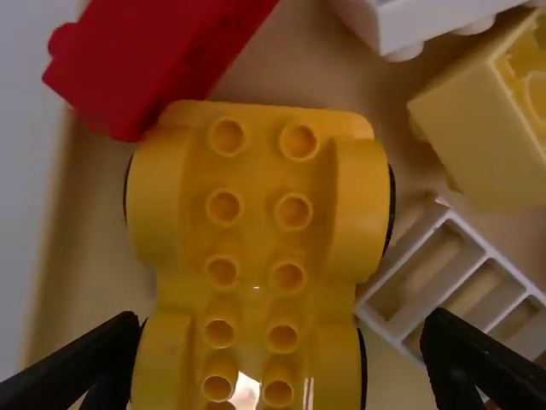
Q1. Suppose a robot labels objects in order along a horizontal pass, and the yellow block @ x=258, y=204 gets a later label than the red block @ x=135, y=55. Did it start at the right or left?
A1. Left.

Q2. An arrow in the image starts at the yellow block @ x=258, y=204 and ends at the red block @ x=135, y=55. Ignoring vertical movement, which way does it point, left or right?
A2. Left.

